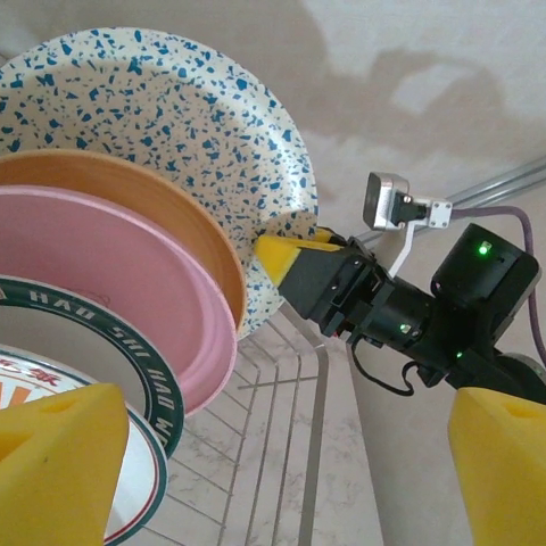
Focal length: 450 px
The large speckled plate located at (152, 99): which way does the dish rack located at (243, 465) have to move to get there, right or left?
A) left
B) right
A) left
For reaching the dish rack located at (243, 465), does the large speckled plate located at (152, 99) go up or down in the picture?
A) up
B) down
B) down
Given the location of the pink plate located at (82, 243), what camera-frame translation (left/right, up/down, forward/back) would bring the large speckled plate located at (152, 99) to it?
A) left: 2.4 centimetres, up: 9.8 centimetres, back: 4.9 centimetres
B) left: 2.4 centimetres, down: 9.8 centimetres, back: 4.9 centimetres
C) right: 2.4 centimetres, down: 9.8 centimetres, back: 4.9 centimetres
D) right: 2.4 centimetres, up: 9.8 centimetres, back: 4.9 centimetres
B) left: 2.4 centimetres, down: 9.8 centimetres, back: 4.9 centimetres
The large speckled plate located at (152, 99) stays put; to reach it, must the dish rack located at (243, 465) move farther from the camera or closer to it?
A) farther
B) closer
B) closer
